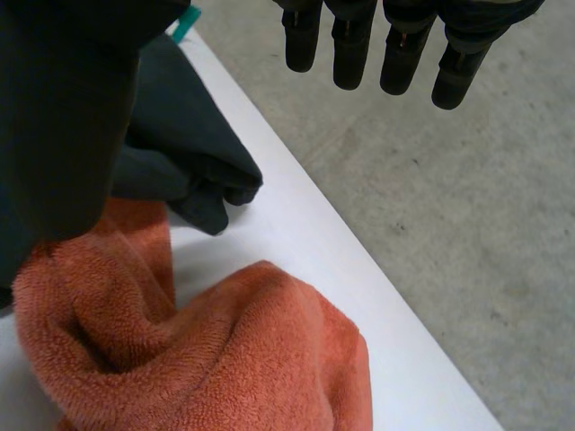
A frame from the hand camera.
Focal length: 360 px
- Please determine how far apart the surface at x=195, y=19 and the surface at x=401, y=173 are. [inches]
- Just about 19.2 in.
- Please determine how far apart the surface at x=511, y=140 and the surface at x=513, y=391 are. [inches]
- Just about 15.8 in.
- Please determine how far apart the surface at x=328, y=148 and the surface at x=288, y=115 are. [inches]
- Just about 4.3 in.
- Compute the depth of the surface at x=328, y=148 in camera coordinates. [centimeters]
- Somewhere near 67.9 cm.
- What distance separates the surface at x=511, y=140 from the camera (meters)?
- Approximately 0.533 m.
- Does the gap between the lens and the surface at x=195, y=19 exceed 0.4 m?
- Yes.
